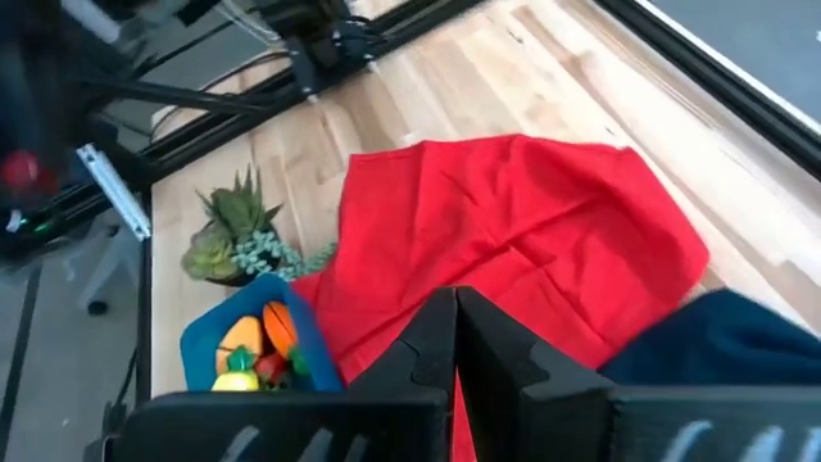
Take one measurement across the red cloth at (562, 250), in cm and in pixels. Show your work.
Physical size ≈ 37.1 cm
Edges: (330, 264), (701, 242)
Apparent size = √((701 − 330)² + (264 − 242)²) = 372 px
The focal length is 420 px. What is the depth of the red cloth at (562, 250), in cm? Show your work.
Distance = focal length × physical size / apparent size = 420 × 37.1 / 372 = 41.9 cm
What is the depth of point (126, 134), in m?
0.67
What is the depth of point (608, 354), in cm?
36.0
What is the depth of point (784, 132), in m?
0.40
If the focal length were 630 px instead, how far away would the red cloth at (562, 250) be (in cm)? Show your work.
Distance = focal length × physical size / apparent size = 630 × 37.1 / 372 = 62.8 cm
